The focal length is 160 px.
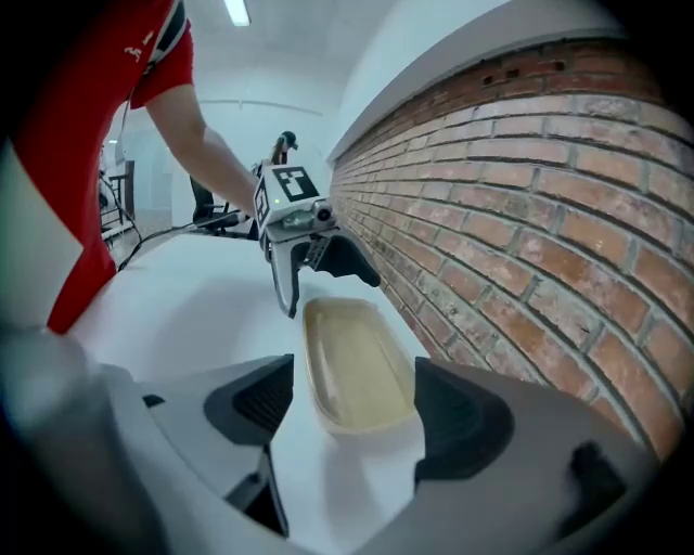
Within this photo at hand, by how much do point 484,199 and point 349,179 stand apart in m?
1.22

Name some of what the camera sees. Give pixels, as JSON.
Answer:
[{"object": "tray", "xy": [357, 373]}]

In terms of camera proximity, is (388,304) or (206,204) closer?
(388,304)

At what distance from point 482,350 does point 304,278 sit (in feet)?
1.34

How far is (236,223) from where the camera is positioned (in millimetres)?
1948

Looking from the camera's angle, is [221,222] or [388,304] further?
[221,222]

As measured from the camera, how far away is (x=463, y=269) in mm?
305

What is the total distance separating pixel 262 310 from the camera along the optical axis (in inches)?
10.20

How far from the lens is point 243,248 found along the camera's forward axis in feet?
1.38

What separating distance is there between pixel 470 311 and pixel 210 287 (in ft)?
1.66

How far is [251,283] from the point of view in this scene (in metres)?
0.31

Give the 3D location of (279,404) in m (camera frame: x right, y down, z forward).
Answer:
(-0.034, 0.063, 0.066)

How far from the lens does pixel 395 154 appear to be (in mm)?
610

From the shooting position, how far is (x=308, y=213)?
206 mm

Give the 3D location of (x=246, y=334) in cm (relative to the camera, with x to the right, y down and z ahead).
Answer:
(-14.8, 8.3, 21.0)

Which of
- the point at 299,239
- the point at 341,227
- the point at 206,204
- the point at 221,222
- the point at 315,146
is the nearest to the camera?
the point at 299,239

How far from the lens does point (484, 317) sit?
248 millimetres

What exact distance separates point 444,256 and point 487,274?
11.9cm
